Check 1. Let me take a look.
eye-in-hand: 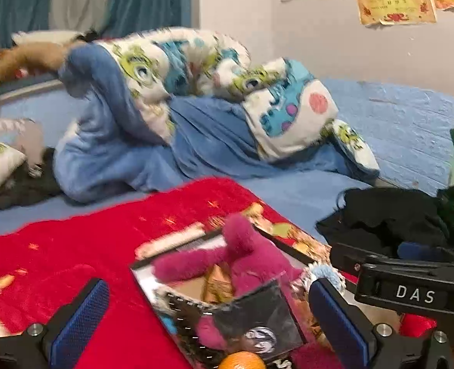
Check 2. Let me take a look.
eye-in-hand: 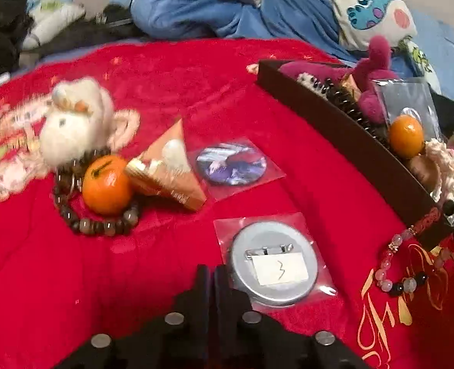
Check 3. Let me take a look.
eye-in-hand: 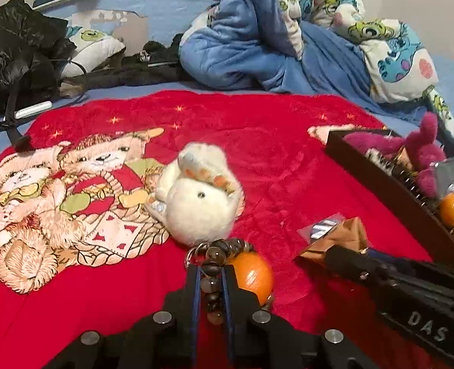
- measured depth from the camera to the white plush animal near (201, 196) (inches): 6.8
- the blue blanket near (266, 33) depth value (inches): 25.8
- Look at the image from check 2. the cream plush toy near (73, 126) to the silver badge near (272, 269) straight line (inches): 6.4
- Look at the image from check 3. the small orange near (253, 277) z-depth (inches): 5.0
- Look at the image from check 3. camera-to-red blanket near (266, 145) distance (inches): 14.4
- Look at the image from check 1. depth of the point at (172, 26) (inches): 55.7
